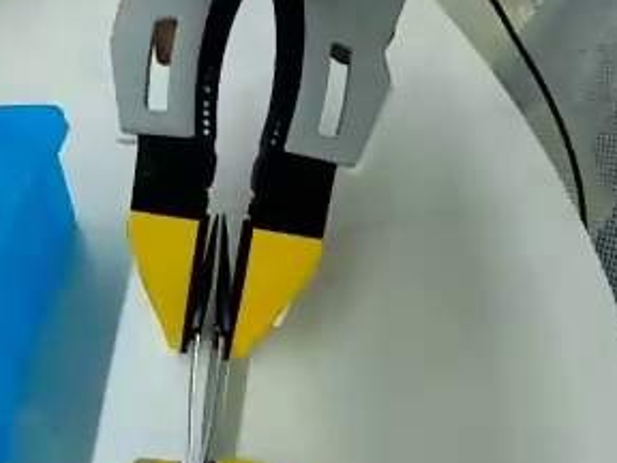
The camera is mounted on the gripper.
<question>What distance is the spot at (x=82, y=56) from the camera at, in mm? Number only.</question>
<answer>252</answer>
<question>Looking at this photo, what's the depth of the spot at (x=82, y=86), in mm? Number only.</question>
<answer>230</answer>
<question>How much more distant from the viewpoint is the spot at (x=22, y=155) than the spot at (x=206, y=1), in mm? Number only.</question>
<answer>30</answer>
